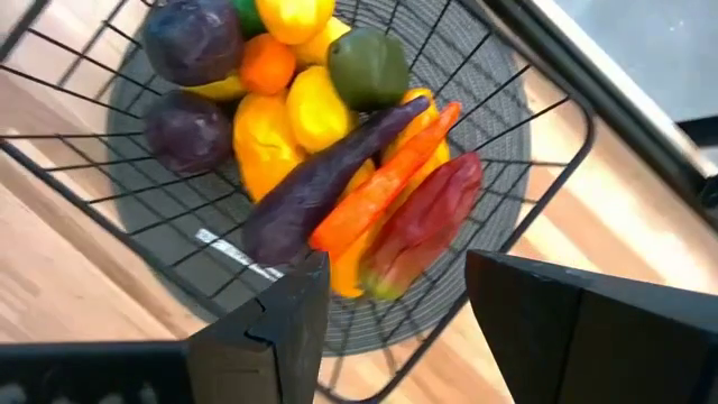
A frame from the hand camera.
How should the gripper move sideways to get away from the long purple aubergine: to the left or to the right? Right
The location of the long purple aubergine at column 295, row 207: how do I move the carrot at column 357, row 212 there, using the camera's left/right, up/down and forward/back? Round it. Left by 0.04 meters / up by 0.00 meters / back by 0.01 meters
